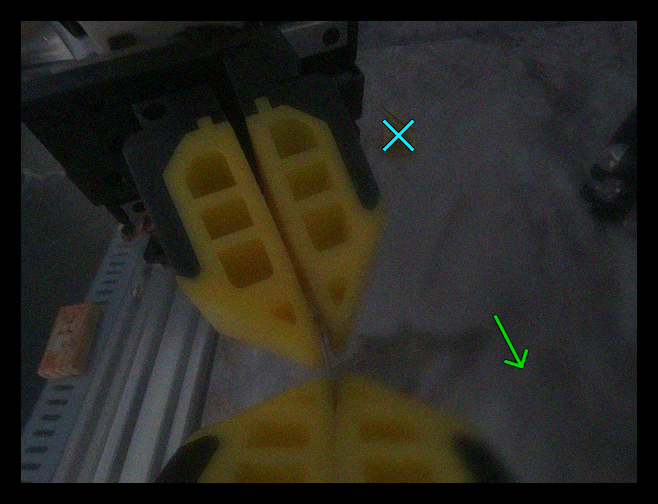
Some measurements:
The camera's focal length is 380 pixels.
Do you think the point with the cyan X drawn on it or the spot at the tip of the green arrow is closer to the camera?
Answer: spot at the tip of the green arrow
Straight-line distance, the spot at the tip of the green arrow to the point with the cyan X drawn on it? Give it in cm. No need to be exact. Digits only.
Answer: 25
